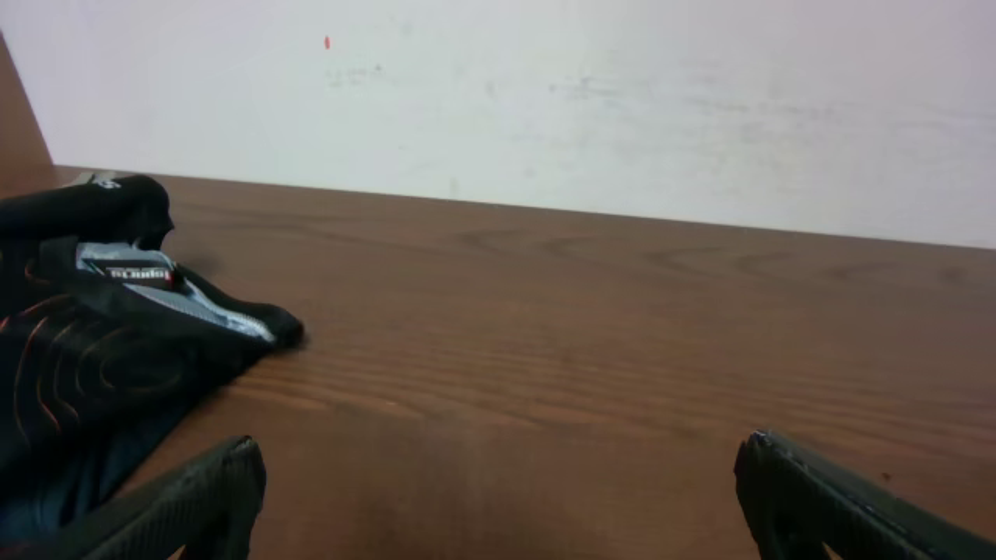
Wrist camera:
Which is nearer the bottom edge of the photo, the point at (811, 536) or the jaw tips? The point at (811, 536)
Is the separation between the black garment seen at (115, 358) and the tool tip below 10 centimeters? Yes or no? No
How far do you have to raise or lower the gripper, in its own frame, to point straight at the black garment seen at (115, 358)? Down by 7.5 centimeters
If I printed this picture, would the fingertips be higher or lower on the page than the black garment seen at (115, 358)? Lower
